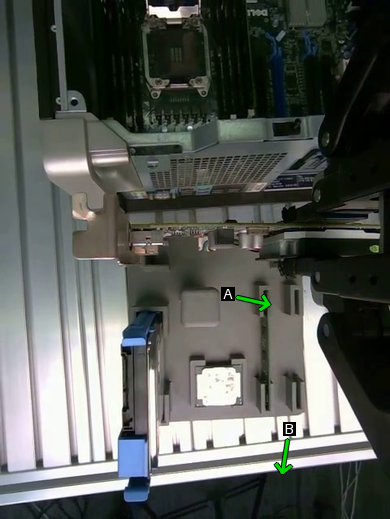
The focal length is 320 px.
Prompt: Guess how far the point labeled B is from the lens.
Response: about 1218 millimetres

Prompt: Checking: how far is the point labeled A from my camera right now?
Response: about 360 millimetres

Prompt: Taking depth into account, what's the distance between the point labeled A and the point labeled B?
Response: about 1176 millimetres

